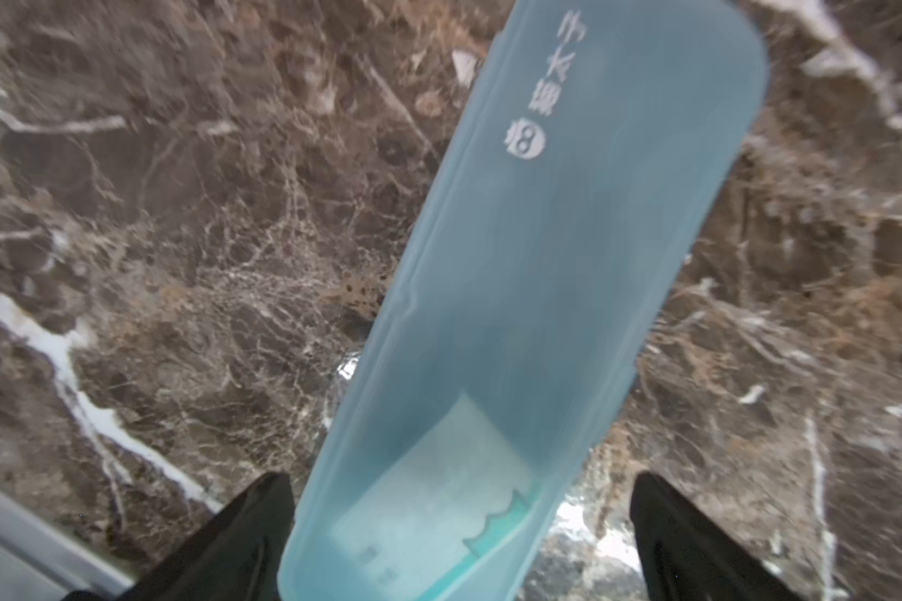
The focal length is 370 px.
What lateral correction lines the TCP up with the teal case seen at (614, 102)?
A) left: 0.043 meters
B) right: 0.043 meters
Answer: B)
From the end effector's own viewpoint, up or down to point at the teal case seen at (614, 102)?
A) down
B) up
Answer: B)
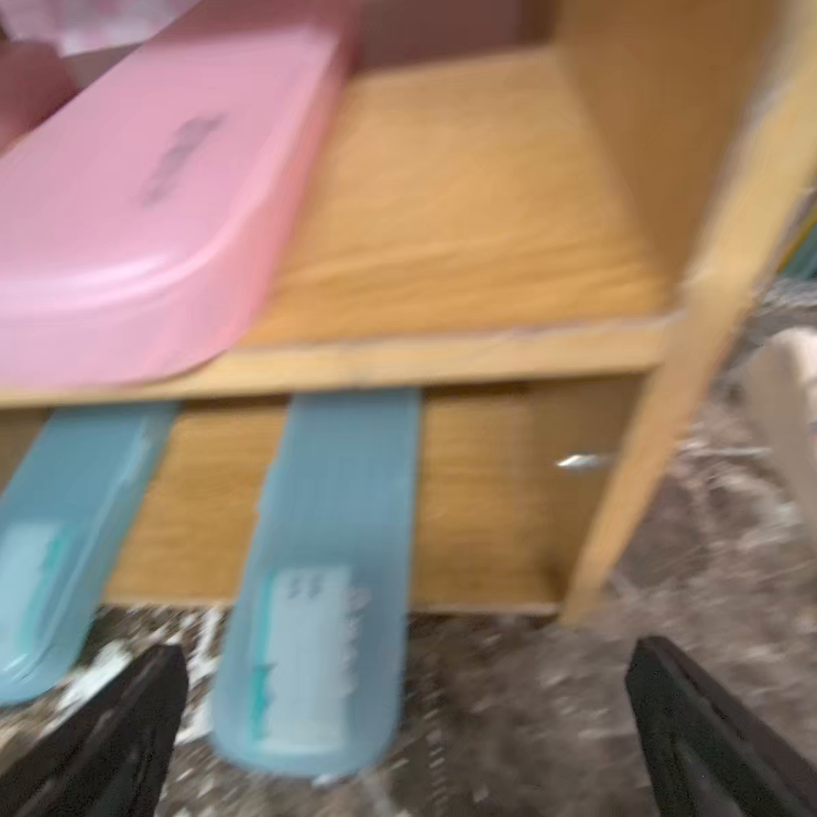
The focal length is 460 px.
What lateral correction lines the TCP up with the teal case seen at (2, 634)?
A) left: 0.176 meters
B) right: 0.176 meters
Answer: A)
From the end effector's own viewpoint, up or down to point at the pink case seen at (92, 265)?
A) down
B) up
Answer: B)
